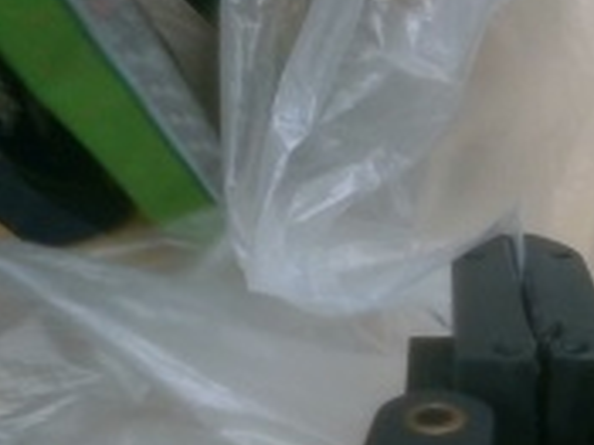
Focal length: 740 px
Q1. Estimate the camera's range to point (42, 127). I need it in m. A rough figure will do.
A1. 0.14

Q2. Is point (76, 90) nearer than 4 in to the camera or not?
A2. Nope.

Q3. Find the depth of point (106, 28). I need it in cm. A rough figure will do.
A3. 13

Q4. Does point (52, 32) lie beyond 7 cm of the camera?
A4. Yep.

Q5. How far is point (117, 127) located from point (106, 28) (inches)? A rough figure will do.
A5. 1

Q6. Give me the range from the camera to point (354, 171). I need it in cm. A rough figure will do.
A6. 13

